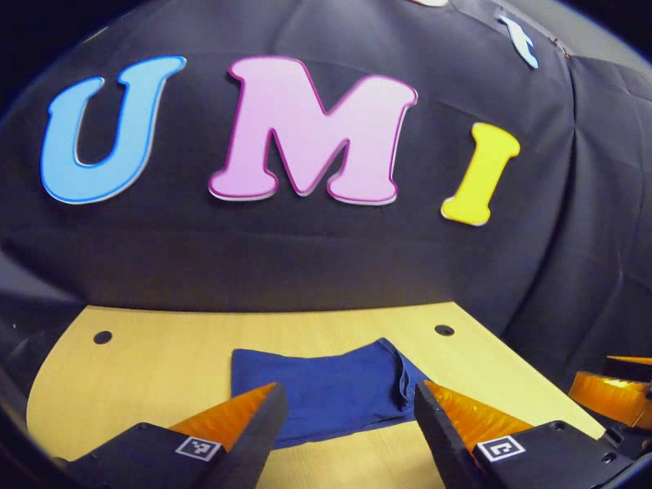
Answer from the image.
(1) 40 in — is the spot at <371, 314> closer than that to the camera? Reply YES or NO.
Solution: YES
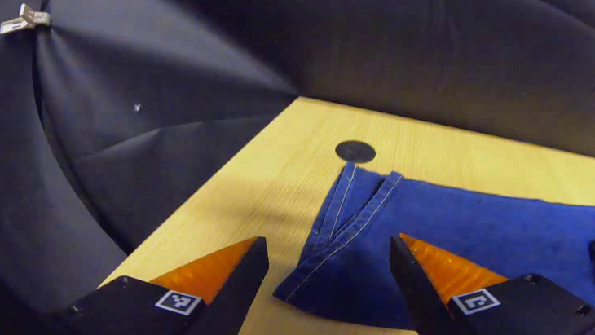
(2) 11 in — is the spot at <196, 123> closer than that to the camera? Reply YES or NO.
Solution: NO
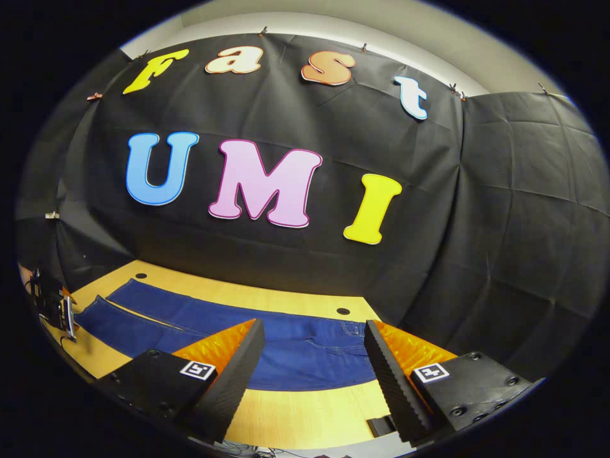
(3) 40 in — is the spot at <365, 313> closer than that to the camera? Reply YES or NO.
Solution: YES
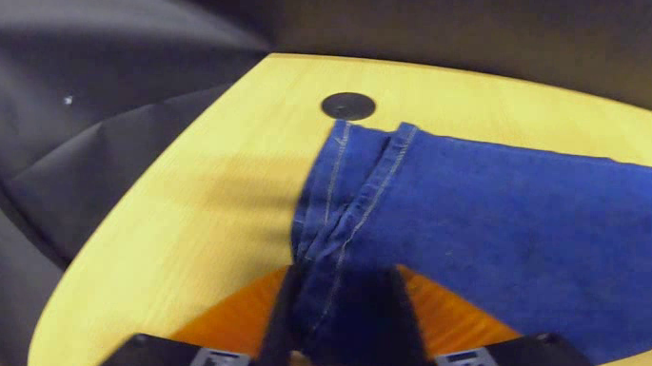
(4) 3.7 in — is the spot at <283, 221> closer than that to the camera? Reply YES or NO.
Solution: NO
